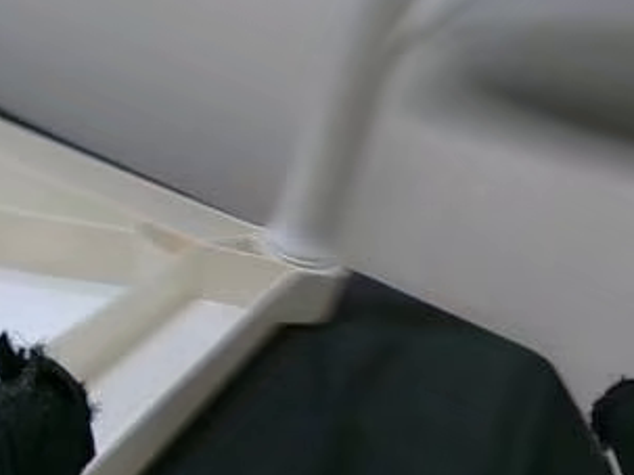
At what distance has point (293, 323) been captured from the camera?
0.46 metres

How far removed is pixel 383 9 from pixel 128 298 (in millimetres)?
198

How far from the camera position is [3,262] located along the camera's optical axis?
1.383 ft

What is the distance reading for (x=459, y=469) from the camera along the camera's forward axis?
1.244ft

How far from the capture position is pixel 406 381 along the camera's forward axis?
17.37 inches

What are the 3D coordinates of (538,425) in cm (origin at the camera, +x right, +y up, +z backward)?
(11.6, -9.8, -44.2)

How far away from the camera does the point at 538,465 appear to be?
1.364 ft

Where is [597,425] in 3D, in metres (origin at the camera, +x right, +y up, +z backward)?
(0.036, -0.024, -0.108)

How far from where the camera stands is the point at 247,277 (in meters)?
0.45

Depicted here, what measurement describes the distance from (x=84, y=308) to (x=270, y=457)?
0.401ft

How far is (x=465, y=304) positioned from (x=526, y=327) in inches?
1.72

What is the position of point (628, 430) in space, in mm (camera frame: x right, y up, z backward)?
(37, -23, -101)

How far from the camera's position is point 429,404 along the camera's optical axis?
42.4cm

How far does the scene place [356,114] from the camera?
46.5 cm

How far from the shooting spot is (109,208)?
0.47 meters

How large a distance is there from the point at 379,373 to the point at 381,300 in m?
0.09

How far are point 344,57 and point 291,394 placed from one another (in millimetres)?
178
